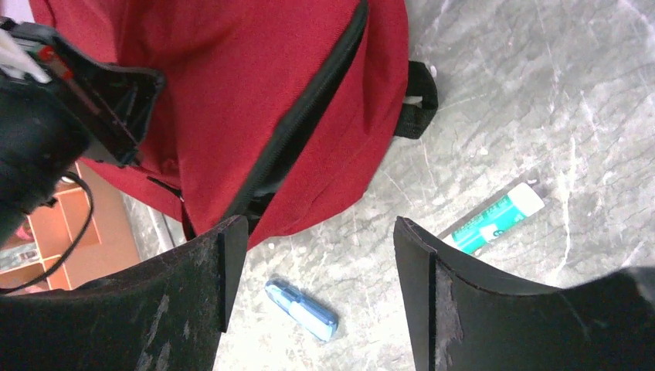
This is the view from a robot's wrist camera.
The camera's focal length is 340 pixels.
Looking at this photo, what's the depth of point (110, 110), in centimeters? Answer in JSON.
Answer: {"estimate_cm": 21.8}
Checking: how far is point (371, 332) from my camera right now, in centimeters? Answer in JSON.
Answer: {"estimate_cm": 30.4}
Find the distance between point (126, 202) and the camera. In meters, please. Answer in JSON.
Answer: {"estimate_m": 0.480}
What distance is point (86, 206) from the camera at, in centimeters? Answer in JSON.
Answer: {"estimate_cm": 46.3}
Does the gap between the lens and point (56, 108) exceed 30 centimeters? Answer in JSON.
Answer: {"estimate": false}
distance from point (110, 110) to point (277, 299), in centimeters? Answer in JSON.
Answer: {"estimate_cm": 22.5}
